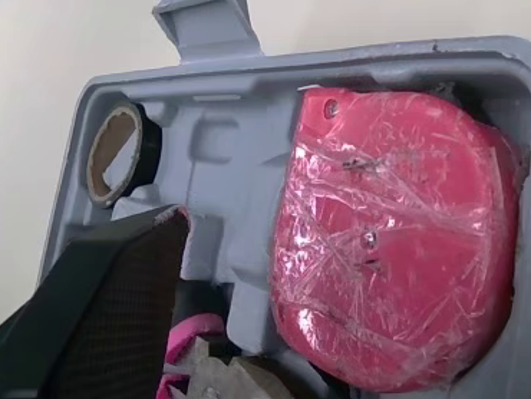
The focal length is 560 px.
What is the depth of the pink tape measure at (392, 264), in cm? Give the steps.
Physical span ≈ 5.8 cm
Endpoints: (383, 392), (405, 92)
Span in pixels = √((405 - 383)² + (392 - 92)²) = 301 px
Distance from the camera = focal length × physical span / span in pixels = 560 × 5.8 / 301 = 10.8 cm
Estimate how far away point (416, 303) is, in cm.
10.1
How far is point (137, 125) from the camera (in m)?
0.188
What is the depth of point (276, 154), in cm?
14.6
